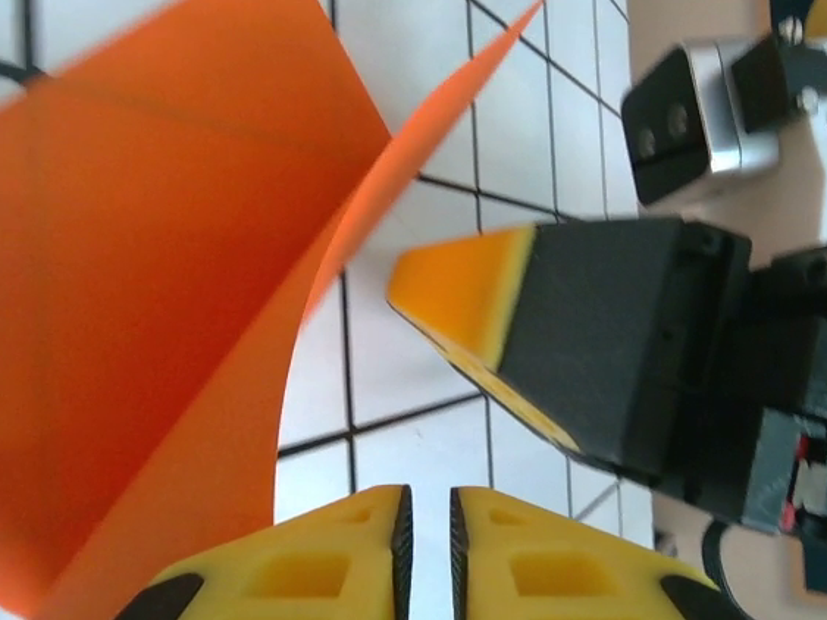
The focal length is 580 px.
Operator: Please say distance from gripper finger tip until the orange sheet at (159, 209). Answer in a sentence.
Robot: The separation between the fingertips and the orange sheet at (159, 209) measures 10.8cm.
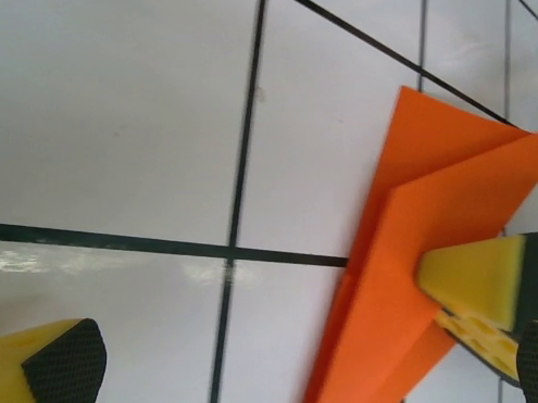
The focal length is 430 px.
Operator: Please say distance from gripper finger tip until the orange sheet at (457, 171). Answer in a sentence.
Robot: The separation between the fingertips and the orange sheet at (457, 171) measures 13.0cm.
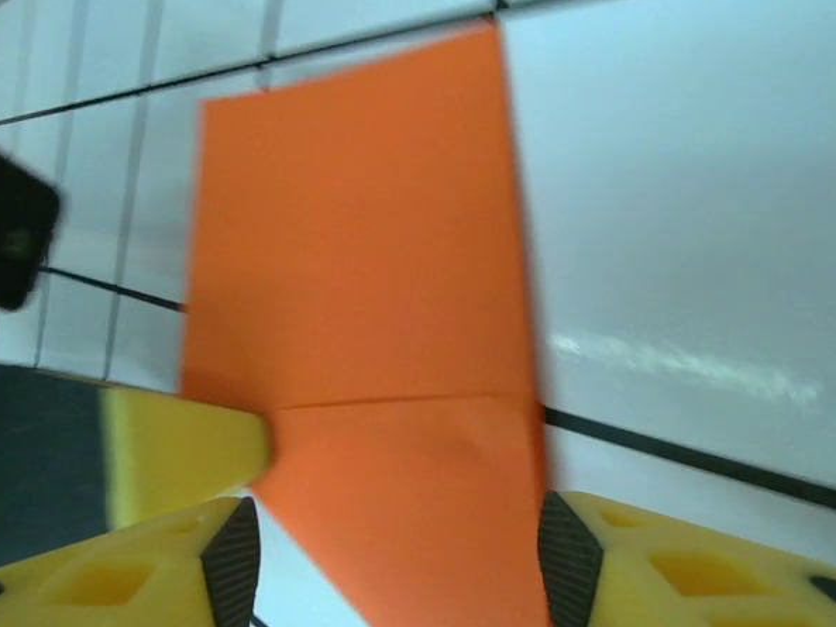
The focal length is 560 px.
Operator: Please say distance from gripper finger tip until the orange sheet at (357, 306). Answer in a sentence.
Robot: The separation between the fingertips and the orange sheet at (357, 306) measures 8.4cm.
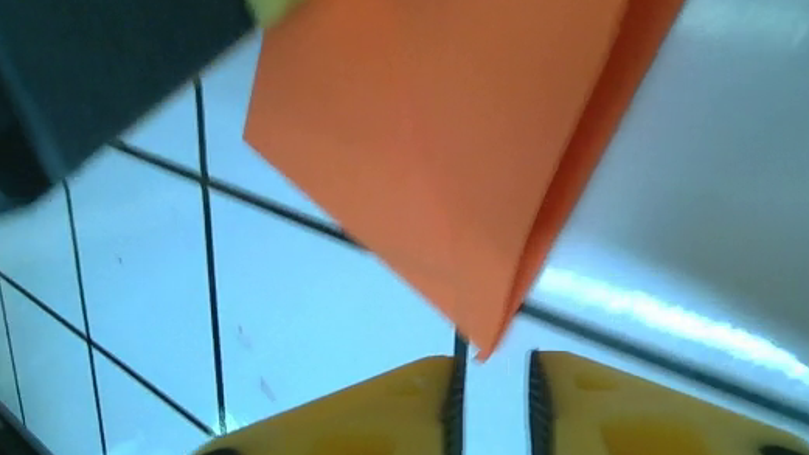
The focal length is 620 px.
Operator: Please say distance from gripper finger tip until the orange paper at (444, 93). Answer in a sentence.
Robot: The separation between the fingertips and the orange paper at (444, 93) measures 6.1cm.
